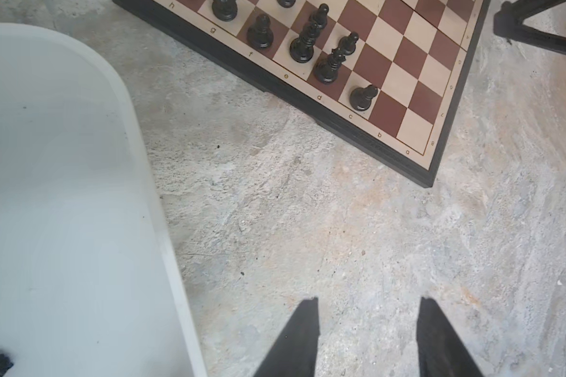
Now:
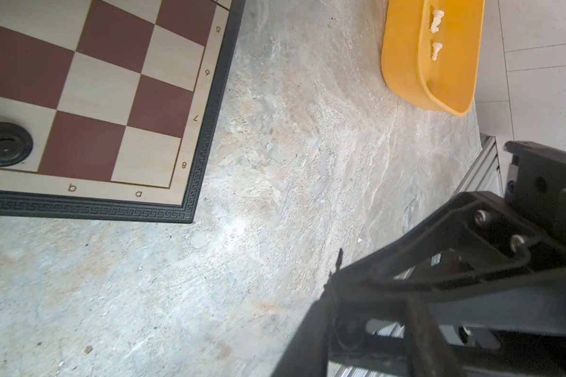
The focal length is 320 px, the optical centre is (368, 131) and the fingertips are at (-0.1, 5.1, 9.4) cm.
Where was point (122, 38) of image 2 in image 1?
[412, 59]
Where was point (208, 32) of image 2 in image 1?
[453, 62]
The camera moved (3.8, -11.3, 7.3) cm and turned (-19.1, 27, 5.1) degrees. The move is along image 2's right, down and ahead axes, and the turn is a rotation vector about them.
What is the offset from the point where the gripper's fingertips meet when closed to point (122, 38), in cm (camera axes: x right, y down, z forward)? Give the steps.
Match in image 1: (412, 59)
Lens distortion: small
Corrected for the turn = (412, 59) rotated by (19.1, -27, -5.1) degrees = (236, -75)
Disparity in x = 236 - 122 = 114 px
Pixels from centre = 236 - 368 = -132 px
Depth = (focal length * move right - pixels from centre * move ahead) / disparity = (320 * 3.8 - (-132) * 7.3) / 114 = (1216 - (-963.6)) / 114 = 2179.6 / 114 = 19.1 cm
Right of the camera ~ -14.6 cm
Down from the camera ~ -5.2 cm
Offset = (right, down, depth) - fingertips = (-14.6, -5.2, 19.1) - (-0.1, 5.1, 9.4) = (-14.5, -10.3, 9.7) cm
Would closing now pinch that exact spot? no
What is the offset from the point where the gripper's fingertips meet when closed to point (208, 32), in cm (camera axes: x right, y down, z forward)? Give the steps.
Match in image 1: (453, 62)
Lens distortion: small
Corrected for the turn = (453, 62) rotated by (19.1, -27, -5.1) degrees = (286, -65)
Disparity in y = -65 - 32 = -97 px
Pixels from centre = -65 - 131 = -196 px
Depth = (focal length * move down - pixels from centre * move ahead) / disparity = (320 * (-11.3) - (-196) * 7.3) / (-97) = (-3616 - (-1430.8)) / (-97) = -2185.2 / (-97) = 22.5 cm
Right of the camera ~ -11.2 cm
Down from the camera ~ -6.6 cm
Offset = (right, down, depth) - fingertips = (-11.2, -6.6, 22.5) - (-0.1, 5.1, 9.4) = (-11.1, -11.7, 13.1) cm
Would closing now pinch that exact spot? no
